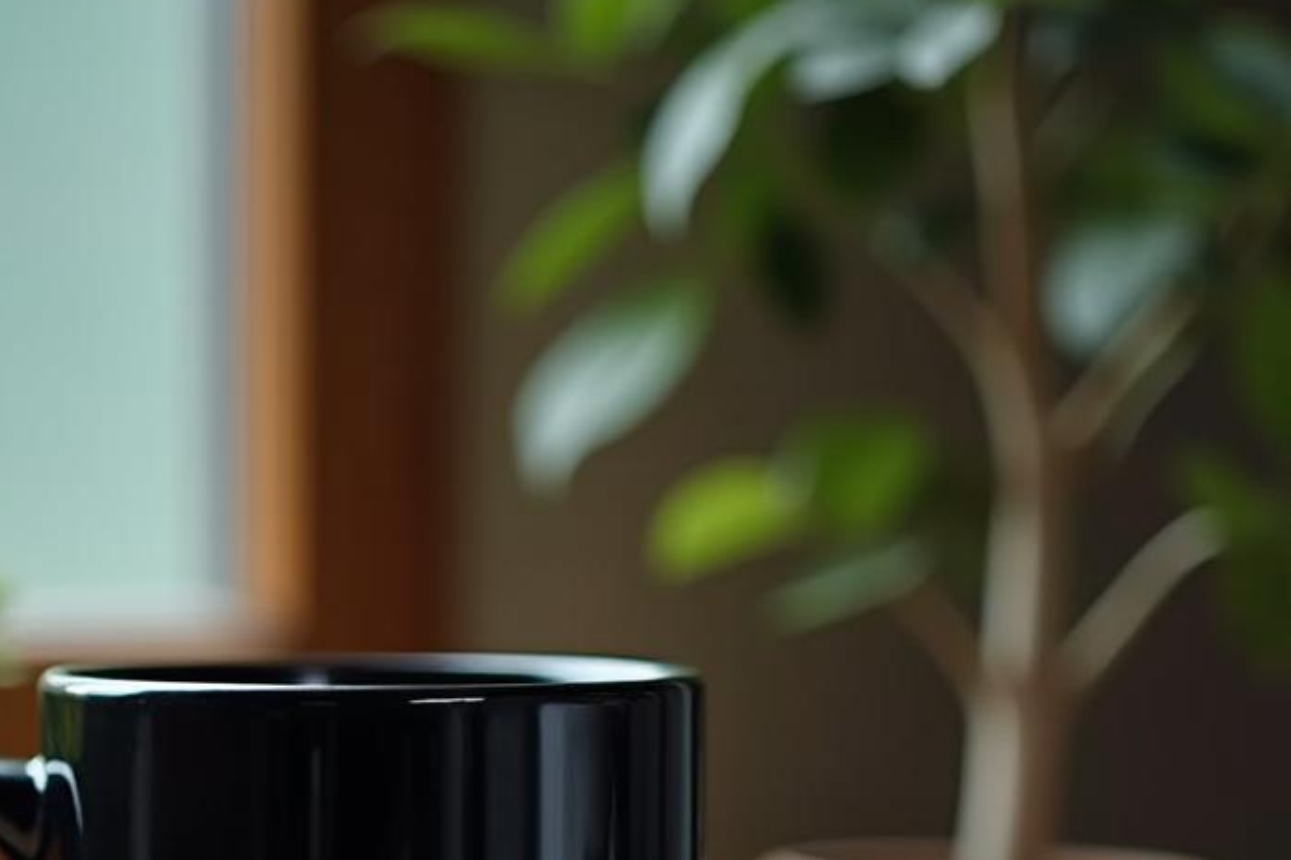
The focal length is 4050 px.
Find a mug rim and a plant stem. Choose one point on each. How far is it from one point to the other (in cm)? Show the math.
Mug rim: pixel (372, 677), depth ~ 57.0 cm
Plant stem: pixel (1022, 513), depth ~ 73.7 cm
Gap in the image plane ~ 12.6 cm
Depth gap = 73.7 - 57.0 = 16.7 cm
Distance = sqrt(gap in the image plane**2 + depth gap**2) = sqrt(12.6**2 + 16.7**2) = 20.9 cm
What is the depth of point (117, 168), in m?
0.82
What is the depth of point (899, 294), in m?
0.84
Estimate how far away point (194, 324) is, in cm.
79.8
